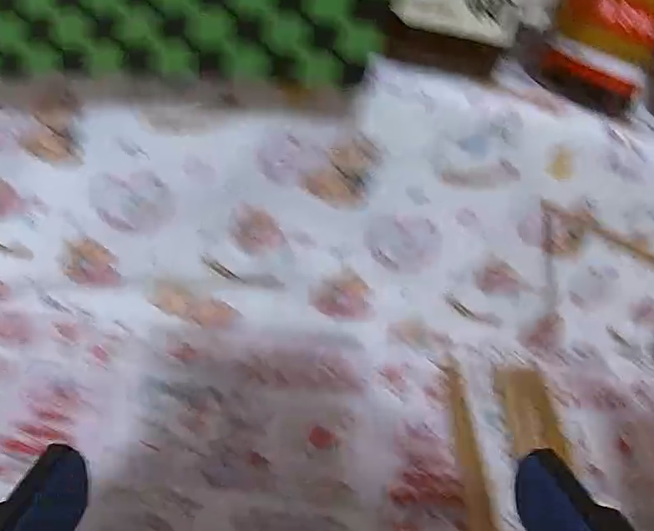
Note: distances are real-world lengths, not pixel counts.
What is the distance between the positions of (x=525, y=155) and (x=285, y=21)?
132mm

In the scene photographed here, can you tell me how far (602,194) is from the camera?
249 mm

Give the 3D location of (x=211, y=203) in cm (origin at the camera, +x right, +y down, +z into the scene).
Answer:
(-5.3, -2.9, 23.2)

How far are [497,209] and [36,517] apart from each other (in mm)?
237

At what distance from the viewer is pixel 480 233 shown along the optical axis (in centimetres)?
25.8

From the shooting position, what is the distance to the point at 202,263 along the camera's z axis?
0.25 meters

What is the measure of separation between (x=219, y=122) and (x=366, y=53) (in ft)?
0.23

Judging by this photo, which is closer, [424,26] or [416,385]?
[424,26]

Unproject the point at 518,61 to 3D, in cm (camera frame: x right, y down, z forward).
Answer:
(11.9, -12.7, 28.5)

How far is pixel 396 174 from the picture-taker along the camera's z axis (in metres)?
0.23

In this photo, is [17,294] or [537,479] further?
[17,294]

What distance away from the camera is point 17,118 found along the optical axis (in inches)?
7.59

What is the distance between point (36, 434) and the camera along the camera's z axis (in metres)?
0.20

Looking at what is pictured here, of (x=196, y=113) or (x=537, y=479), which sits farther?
(x=196, y=113)

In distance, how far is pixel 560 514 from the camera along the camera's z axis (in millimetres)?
82

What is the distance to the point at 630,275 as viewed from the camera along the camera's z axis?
28.6 cm

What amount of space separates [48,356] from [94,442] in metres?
0.06
